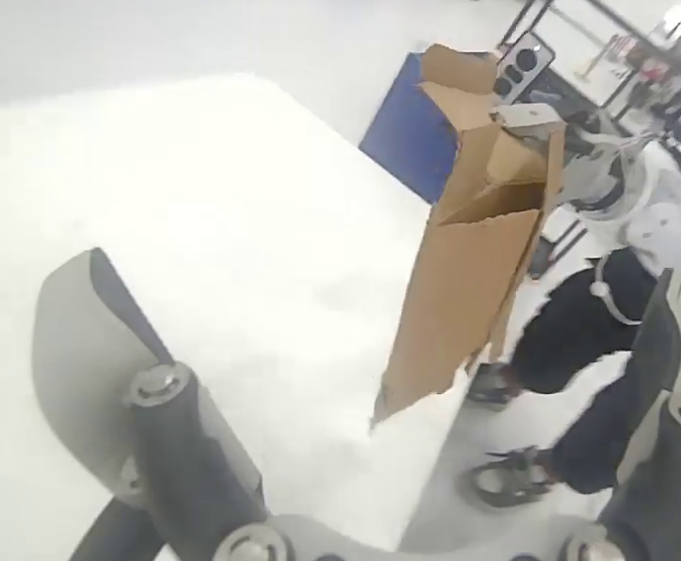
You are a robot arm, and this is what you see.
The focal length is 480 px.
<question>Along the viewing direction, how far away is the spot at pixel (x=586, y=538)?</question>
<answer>5.7 cm</answer>
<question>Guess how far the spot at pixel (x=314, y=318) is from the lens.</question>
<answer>54.2 cm</answer>
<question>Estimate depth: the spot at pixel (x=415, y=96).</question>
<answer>88.5 cm</answer>
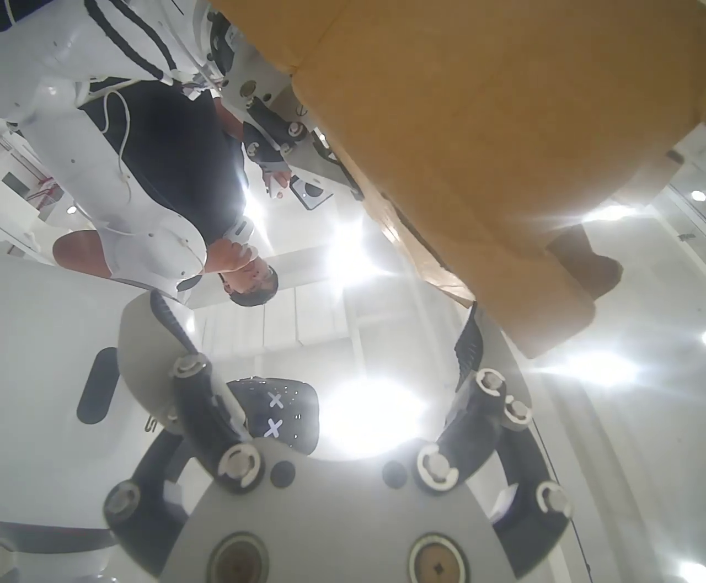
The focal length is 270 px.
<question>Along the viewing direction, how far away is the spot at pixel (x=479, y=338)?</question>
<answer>10.3 cm</answer>
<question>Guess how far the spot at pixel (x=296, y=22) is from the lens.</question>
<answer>9.4 cm</answer>
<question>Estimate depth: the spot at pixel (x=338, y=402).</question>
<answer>484.3 cm</answer>
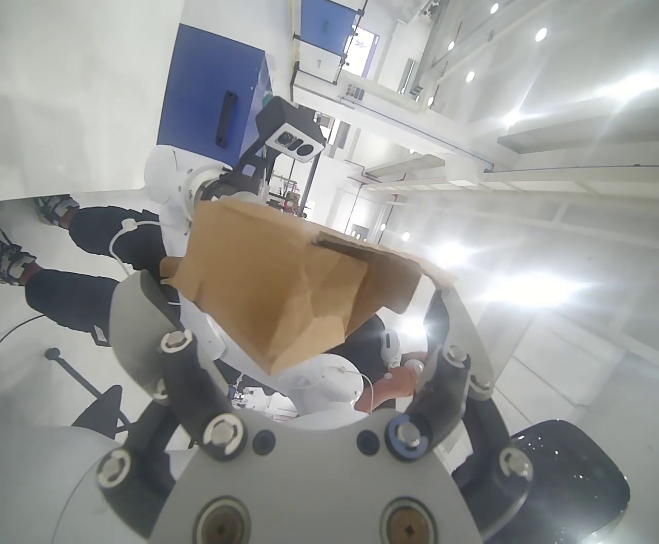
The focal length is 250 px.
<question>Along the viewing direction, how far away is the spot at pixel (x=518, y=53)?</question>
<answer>415.8 cm</answer>
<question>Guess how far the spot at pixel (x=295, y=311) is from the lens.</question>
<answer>12.0 cm</answer>
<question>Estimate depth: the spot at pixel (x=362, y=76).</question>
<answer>590.3 cm</answer>
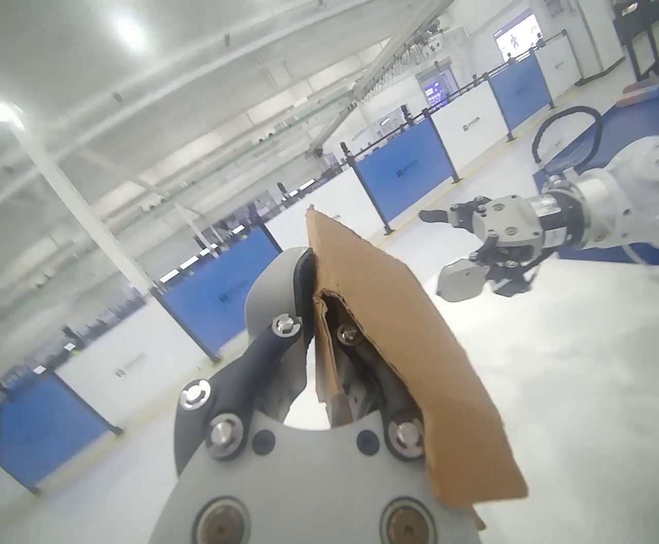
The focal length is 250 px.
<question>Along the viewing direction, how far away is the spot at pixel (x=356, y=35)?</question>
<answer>486.1 cm</answer>
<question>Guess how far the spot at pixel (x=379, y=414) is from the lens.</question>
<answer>6.7 cm</answer>
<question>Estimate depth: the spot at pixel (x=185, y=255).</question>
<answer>496.5 cm</answer>
